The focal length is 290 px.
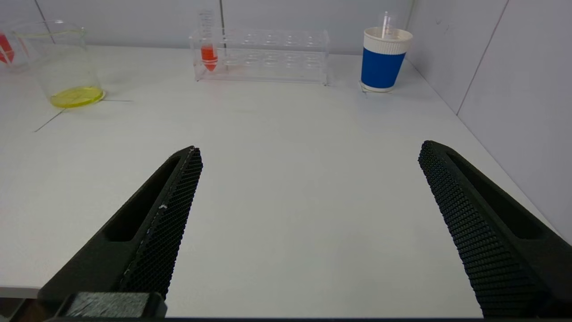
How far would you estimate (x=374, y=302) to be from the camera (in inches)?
8.49

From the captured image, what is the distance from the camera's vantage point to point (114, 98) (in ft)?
1.505

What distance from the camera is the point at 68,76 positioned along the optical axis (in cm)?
40.7

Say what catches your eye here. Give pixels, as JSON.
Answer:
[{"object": "test tube", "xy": [208, 34]}]

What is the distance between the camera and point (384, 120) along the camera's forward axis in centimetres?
43.0

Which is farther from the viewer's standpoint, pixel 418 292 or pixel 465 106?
pixel 465 106

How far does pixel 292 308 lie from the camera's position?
0.210 metres

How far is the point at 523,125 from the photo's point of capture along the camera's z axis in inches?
12.77

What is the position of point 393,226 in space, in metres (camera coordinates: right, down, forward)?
(0.100, 0.058, 0.274)

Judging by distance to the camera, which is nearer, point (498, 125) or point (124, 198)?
point (124, 198)

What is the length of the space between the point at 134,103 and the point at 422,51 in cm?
53.8

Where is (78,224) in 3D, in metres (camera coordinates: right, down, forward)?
(-0.192, 0.055, 0.264)

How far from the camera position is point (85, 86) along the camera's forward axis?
0.429m

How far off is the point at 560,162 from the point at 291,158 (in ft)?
0.885

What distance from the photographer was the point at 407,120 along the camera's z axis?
432 mm

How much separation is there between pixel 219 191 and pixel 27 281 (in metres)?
0.164

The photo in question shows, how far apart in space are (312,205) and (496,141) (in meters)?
0.260

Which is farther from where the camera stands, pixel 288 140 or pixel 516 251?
pixel 288 140
